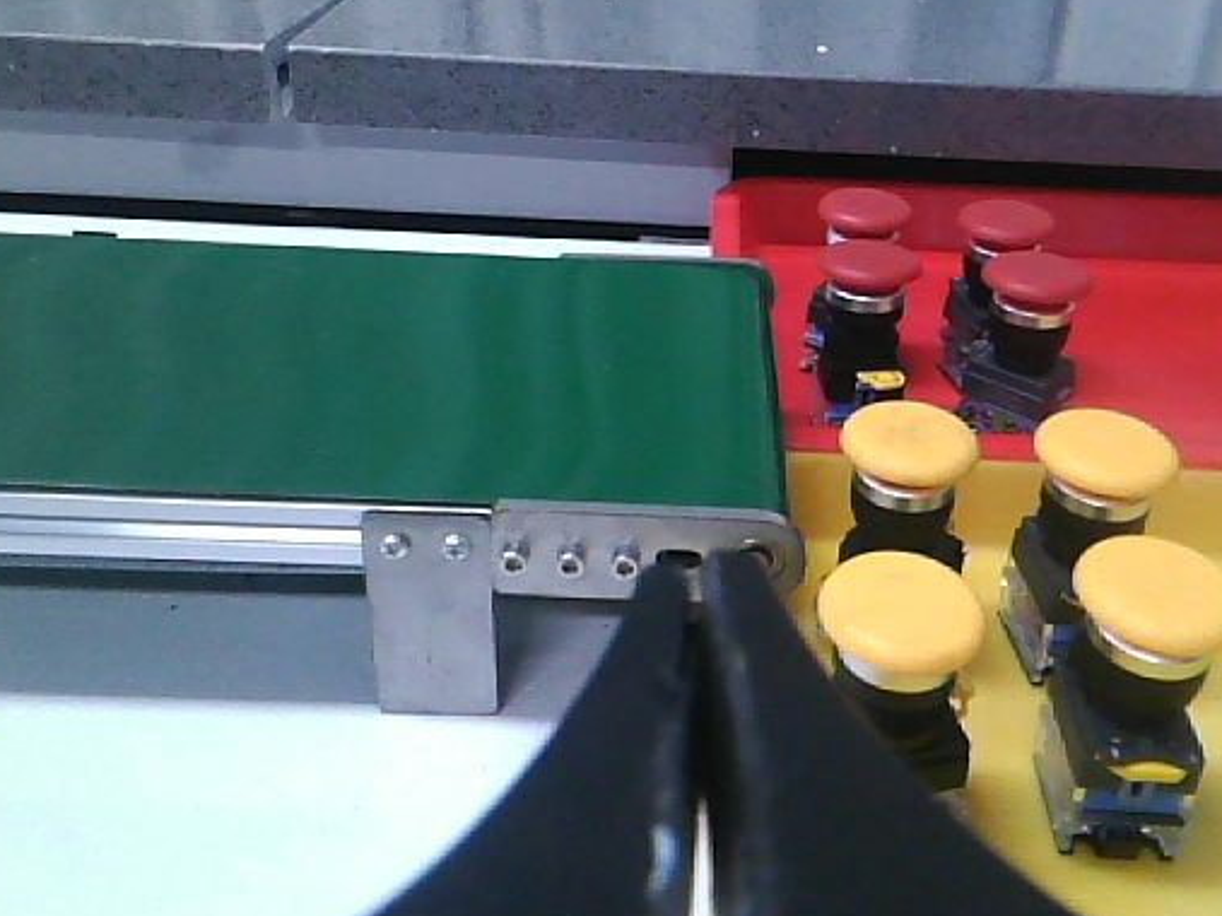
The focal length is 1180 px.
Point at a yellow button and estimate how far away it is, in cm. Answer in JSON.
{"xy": [902, 439], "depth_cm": 32.7}
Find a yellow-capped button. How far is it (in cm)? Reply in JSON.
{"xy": [1153, 594], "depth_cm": 27.6}
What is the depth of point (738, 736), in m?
0.082
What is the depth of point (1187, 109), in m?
0.571
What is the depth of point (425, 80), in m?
0.575
